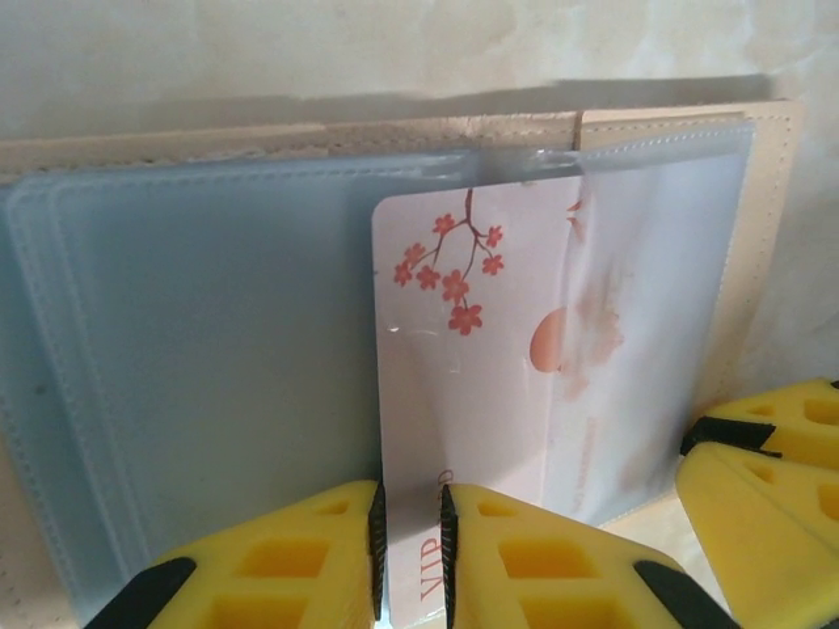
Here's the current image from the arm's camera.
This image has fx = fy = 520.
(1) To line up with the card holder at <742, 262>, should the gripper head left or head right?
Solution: right
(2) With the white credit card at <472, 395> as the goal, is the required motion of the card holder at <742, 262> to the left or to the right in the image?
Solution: left
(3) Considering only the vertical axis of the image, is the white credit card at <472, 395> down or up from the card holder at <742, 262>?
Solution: down
